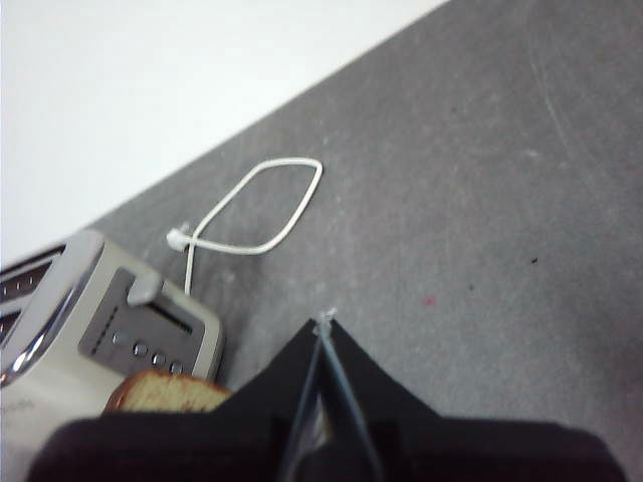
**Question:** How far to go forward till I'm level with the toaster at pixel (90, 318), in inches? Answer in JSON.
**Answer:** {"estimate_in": 7.5}

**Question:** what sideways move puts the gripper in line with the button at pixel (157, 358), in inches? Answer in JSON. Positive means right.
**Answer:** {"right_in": -5.8}

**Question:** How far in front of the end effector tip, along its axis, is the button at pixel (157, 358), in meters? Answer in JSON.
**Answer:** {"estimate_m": 0.212}

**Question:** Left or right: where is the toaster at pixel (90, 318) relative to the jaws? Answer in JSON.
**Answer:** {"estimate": "left"}

